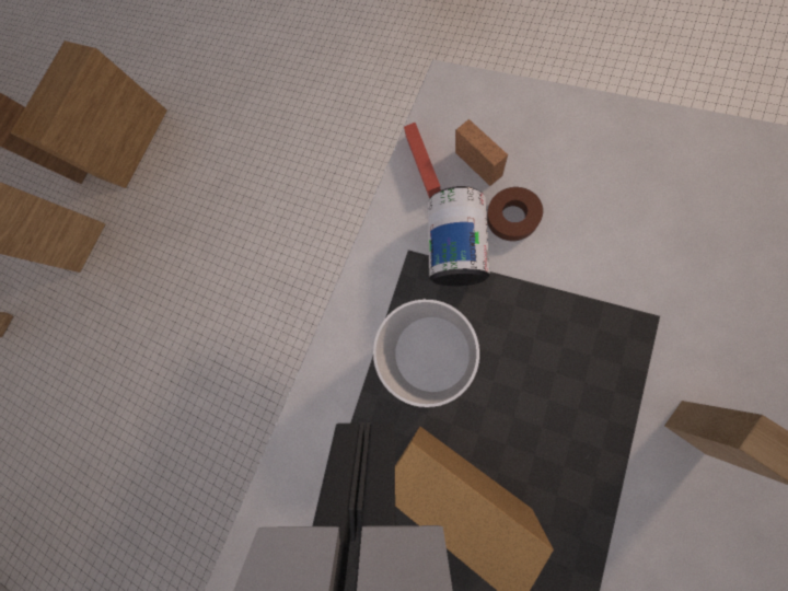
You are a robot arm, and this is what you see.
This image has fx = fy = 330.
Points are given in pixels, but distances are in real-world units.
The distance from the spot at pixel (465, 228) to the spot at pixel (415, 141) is 18.0 centimetres.
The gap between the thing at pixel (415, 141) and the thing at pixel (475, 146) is 4.1 centimetres.
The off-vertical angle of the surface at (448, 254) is 70°.
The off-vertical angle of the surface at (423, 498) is 90°.
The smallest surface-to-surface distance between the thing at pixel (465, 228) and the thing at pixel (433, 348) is 3.7 centimetres.
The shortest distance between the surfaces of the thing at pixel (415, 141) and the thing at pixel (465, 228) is 2.6 centimetres.
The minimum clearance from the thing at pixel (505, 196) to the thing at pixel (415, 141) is 7.1 centimetres.
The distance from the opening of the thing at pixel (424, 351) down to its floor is 10.0 centimetres.
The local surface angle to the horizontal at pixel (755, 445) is 0°.
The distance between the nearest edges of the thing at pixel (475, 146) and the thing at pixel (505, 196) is 2.1 centimetres.
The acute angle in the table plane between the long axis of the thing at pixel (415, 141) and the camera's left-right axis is 72°.
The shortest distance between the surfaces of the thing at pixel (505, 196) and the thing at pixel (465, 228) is 0.9 centimetres.
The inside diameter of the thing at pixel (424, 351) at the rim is 10.2 centimetres.
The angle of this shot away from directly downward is 15°.
